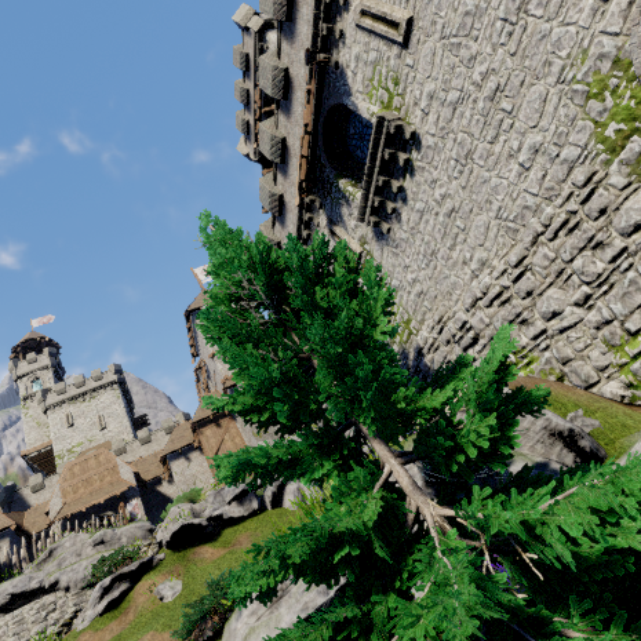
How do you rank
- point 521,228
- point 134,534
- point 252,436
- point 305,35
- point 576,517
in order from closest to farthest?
point 576,517
point 521,228
point 305,35
point 134,534
point 252,436

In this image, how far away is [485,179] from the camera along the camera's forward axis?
1196 centimetres

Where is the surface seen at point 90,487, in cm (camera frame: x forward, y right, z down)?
(3477, -1840, 1311)

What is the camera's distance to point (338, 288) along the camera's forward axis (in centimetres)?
562

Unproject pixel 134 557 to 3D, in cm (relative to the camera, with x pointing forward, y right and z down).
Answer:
(2050, -858, 1071)

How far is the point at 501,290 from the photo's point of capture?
12.3 meters

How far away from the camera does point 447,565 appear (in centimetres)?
387

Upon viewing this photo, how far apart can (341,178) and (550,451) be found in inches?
489

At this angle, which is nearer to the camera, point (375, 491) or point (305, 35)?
point (375, 491)

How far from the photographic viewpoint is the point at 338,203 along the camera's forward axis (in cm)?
1836

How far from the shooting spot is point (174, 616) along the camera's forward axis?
16192 mm

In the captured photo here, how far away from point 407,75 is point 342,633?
13444 mm

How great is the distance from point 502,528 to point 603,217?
26.6 feet

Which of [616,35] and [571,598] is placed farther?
[616,35]

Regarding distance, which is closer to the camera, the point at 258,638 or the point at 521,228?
the point at 258,638

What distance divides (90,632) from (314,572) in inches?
716

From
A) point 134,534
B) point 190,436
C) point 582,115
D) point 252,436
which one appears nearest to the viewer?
point 582,115

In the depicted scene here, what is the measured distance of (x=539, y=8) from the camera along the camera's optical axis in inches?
362

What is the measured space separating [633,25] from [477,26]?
3.52m

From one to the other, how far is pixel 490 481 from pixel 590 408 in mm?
2679

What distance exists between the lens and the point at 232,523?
71.6 feet

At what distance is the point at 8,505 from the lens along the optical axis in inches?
1817

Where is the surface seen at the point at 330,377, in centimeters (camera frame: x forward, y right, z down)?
(425, 7, 51)
